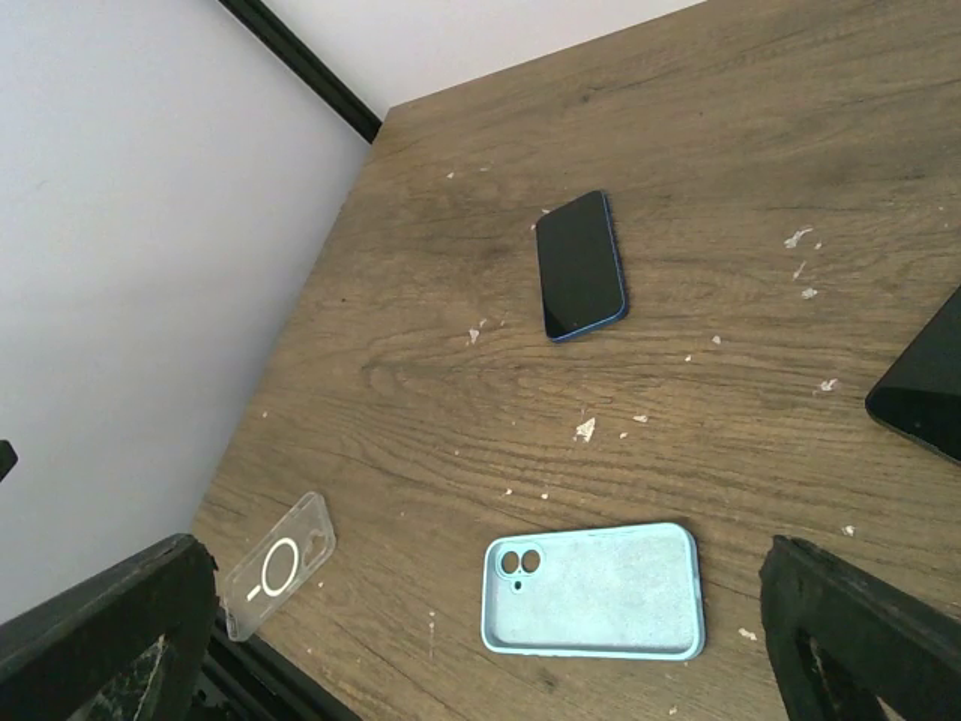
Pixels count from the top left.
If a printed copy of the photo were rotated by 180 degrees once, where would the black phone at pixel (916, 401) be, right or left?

left

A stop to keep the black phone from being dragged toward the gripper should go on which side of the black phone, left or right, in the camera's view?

left

